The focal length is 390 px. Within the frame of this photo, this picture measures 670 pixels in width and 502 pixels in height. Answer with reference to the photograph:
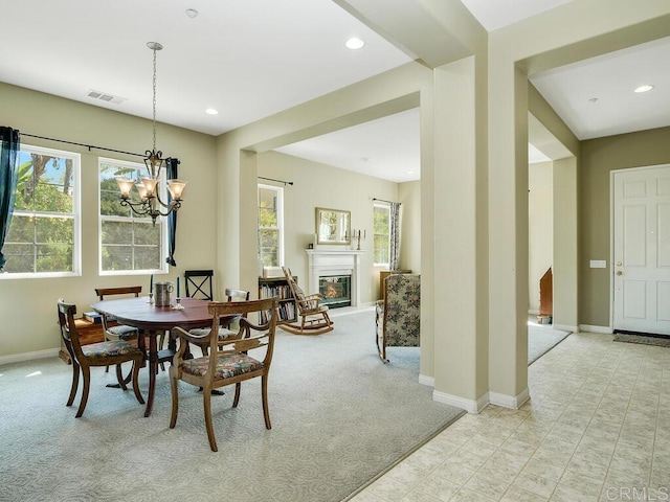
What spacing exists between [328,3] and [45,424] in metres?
3.59

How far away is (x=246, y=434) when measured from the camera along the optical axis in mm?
2564

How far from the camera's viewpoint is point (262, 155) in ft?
21.9

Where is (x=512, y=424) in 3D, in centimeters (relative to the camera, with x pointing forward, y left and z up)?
(275, -125, -122)

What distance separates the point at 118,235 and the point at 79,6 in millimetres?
2831

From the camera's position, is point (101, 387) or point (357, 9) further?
point (101, 387)

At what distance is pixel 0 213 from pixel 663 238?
26.3ft

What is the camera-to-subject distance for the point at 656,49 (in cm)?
333

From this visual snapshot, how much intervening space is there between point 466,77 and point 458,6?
19.0 inches

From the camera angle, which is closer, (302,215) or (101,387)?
(101,387)

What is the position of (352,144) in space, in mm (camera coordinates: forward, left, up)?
(6336, -280, 1724)

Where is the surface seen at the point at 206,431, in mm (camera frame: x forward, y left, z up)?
(2574, 845, -1190)

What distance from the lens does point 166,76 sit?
397 cm

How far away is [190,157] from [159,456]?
4351mm

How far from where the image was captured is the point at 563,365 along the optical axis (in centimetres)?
418

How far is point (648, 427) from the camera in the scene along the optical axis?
2703mm

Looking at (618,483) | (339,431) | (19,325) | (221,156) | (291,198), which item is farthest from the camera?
(291,198)

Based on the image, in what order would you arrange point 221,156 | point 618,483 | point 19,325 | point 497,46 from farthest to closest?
point 221,156, point 19,325, point 497,46, point 618,483

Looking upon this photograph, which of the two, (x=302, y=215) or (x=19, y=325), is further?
(x=302, y=215)

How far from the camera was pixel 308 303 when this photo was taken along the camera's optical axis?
6.03 meters

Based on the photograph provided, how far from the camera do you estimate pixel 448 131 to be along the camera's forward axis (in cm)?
306

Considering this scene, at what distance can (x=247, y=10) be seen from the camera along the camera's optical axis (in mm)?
2914

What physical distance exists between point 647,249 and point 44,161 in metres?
7.81
